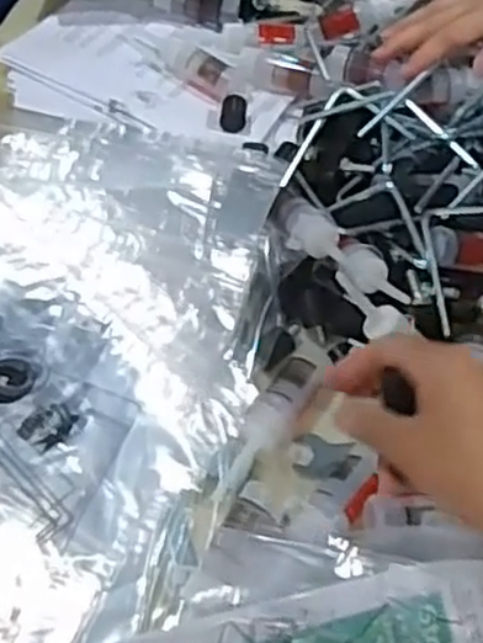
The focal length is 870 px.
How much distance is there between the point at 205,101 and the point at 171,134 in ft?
0.223

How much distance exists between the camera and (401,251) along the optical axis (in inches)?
22.05

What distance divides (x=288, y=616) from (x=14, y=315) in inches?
9.62

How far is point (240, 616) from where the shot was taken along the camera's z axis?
44.0 centimetres

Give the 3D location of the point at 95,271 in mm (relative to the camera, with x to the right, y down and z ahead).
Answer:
(-94, -32, 557)

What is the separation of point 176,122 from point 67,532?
30.7 cm

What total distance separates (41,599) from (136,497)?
0.069 metres

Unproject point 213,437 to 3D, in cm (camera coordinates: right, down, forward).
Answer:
(-1.6, 6.5, 50.2)

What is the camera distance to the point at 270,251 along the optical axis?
1.779ft

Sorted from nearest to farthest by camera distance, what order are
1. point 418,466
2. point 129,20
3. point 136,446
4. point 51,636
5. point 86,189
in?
point 418,466, point 51,636, point 136,446, point 86,189, point 129,20

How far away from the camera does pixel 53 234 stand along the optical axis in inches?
22.39

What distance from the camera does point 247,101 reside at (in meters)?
0.652

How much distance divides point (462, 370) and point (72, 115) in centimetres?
37.5

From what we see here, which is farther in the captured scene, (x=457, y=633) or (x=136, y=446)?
(x=136, y=446)

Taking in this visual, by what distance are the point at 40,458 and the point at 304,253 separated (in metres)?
0.200

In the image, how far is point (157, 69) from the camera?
679 millimetres

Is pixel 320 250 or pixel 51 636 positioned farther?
pixel 320 250

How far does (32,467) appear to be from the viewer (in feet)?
1.600

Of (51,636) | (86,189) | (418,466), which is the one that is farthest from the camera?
(86,189)

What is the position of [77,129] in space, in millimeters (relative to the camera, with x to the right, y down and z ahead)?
(-120, -139, 622)

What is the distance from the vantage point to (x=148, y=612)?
1.490ft

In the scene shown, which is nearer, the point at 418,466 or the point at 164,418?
the point at 418,466

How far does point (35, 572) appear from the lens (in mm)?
453
